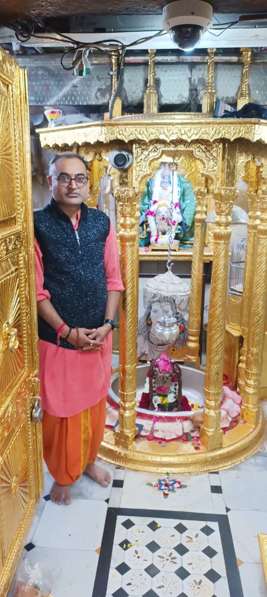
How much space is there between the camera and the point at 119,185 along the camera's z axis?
2172 millimetres

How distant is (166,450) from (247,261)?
1.32m

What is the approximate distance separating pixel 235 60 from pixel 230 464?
2570 millimetres

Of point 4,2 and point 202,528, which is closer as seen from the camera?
point 4,2

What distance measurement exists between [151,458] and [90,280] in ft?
3.53

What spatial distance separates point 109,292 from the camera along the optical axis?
6.89 feet

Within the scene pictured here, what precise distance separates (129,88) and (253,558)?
2.88 metres

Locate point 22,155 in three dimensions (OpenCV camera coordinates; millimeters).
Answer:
(-317, -409, 1231)

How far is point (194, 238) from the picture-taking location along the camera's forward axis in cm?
344

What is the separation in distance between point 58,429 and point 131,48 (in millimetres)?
2240

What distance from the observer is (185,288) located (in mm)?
3086

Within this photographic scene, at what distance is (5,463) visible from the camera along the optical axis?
1193mm

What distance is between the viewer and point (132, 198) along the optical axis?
216 centimetres

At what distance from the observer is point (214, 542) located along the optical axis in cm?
189

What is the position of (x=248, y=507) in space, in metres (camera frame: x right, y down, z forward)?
(0.56, 1.02, 2.10)

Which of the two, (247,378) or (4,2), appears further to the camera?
(247,378)

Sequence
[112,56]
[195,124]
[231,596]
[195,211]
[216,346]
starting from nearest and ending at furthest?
[231,596] < [195,124] < [216,346] < [112,56] < [195,211]

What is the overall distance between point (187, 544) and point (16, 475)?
98 centimetres

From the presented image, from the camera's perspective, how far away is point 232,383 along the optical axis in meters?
3.14

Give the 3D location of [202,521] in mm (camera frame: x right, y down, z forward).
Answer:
(323, 1040, 2018)

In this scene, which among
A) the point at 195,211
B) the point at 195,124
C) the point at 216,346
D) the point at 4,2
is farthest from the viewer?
the point at 195,211

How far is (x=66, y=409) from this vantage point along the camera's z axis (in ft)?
6.50

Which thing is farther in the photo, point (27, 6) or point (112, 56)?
point (112, 56)
